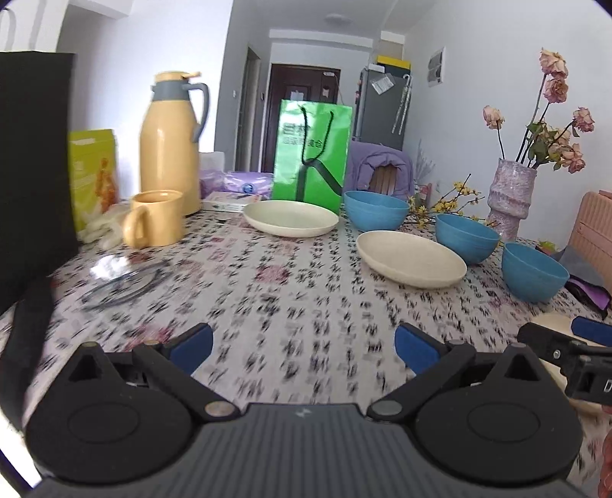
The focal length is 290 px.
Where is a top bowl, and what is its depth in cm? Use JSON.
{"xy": [370, 211], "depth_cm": 55.0}
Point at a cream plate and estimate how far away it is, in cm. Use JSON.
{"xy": [413, 260], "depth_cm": 49.9}
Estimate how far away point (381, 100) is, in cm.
277.6
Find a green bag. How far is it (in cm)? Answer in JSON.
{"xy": [313, 130], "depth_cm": 62.8}
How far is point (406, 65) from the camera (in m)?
2.652
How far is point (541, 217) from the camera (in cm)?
85.1
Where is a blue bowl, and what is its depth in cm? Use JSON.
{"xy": [466, 237], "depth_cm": 46.2}
